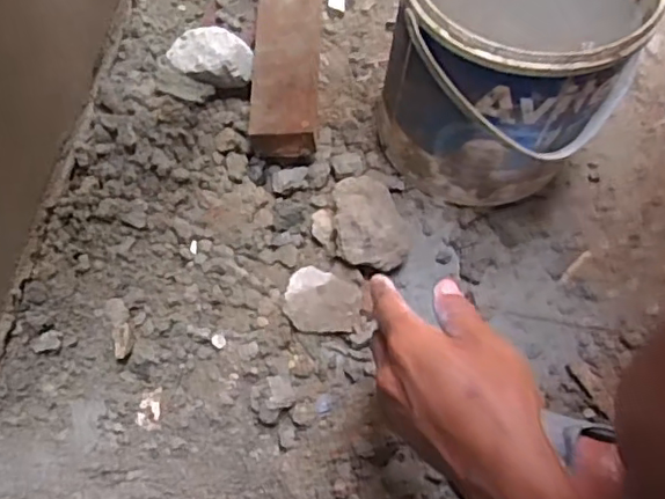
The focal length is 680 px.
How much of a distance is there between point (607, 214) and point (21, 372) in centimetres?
52.8

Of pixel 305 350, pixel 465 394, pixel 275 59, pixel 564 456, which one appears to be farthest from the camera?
pixel 275 59

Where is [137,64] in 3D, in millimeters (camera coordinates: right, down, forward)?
(-195, -184, 655)

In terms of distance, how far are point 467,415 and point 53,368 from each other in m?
0.357

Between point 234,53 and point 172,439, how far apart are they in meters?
0.348

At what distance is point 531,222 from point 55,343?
43.5cm

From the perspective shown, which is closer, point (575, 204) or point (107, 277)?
point (107, 277)

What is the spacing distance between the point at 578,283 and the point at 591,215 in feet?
0.215

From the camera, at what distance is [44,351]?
0.542 metres

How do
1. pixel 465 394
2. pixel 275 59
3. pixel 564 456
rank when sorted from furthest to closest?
pixel 275 59 → pixel 564 456 → pixel 465 394

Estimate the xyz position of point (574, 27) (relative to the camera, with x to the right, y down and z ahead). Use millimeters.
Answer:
(198, -185, 600)

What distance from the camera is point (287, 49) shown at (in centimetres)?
62.5

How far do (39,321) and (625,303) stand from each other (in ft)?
1.624

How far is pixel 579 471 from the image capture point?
50.1 centimetres

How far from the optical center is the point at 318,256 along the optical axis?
60.5cm

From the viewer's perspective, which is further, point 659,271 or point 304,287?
point 659,271

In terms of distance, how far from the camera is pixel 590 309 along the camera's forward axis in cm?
60.9

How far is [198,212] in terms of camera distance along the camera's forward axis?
0.598m

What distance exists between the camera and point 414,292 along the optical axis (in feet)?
1.993

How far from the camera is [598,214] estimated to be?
642 mm

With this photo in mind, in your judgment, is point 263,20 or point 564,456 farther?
point 263,20

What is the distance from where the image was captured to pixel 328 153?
25.71 inches

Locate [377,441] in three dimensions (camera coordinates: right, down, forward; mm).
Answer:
(33, 148, 526)
